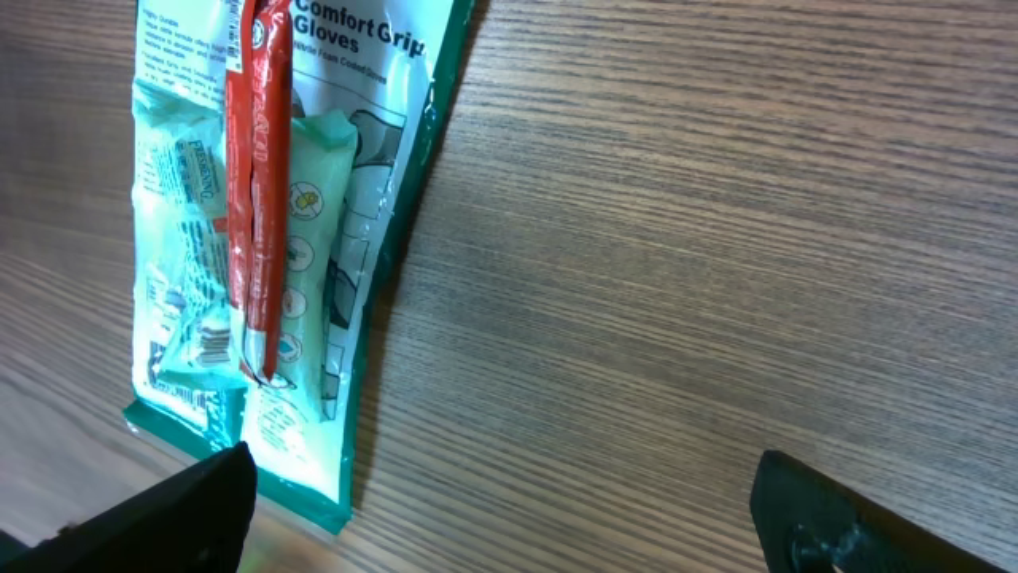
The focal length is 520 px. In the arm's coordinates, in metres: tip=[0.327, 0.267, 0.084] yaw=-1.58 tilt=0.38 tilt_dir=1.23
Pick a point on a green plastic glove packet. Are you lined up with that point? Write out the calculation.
Green plastic glove packet: pixel (376, 69)
Going straight down, the gripper lands at: (601, 309)
Gap right in the image ≈ -0.077 m
Gap up in the image ≈ 0.078 m
Image right, in the arm's axes = (cos(yaw), sin(yaw)) = (cos(-1.58), sin(-1.58)) = (-0.009, -1.000)
Image up, in the arm's axes = (-sin(yaw), cos(yaw)) = (1.000, -0.009)
Move = gap right * image right + gap up * image up = -0.077 * (-0.009, -1.000) + 0.078 * (1.000, -0.009) = (0.079, 0.076) m
Goal = tip + move = (0.327, 0.267) + (0.079, 0.076) = (0.406, 0.343) m
Distance to move = sqrt(0.079^2 + 0.076^2) = 0.110 m
Lined up (within 0.02 m)? 0.110 >= 0.02, so no
